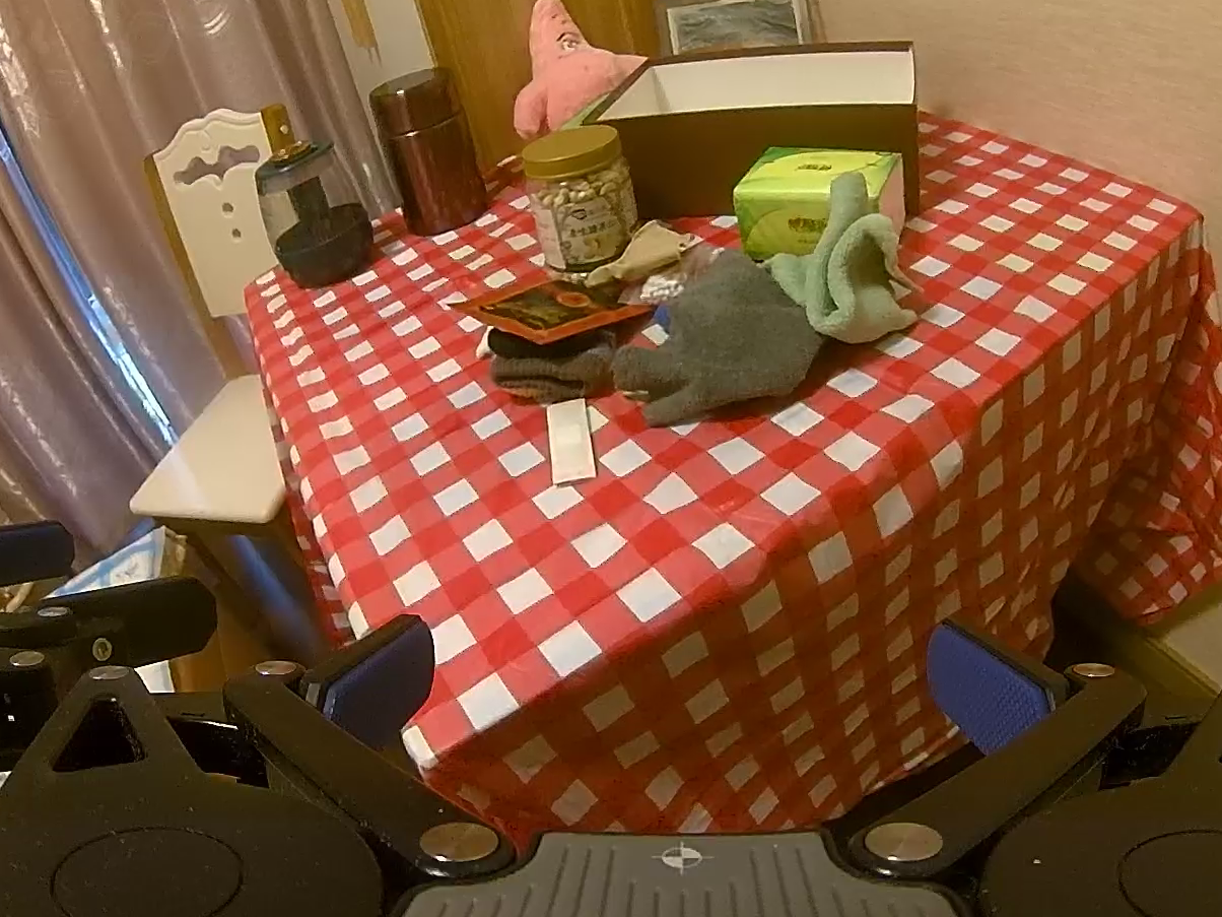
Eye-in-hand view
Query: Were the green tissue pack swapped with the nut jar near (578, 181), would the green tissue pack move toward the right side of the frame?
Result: no
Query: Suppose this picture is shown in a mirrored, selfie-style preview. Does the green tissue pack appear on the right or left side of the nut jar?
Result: left
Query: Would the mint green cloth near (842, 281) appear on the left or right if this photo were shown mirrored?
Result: left
